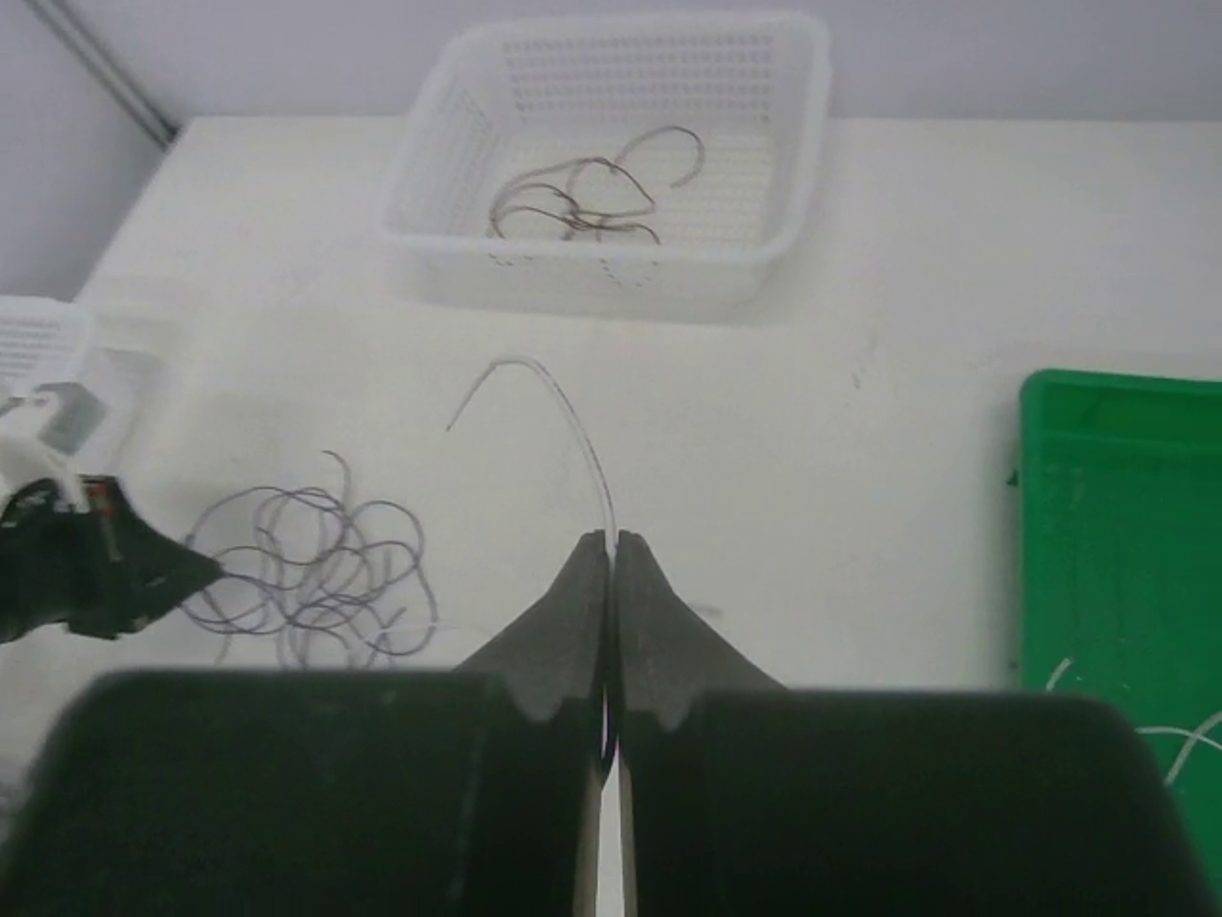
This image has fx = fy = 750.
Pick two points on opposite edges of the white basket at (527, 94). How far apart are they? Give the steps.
Actual span ≈ 34.7 cm
Opposite edges: (394, 167), (816, 167)
Span in the image = 816 - 394 = 422 px
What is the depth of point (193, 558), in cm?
52.0
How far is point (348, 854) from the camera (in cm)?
3.0
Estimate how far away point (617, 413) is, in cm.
60.0
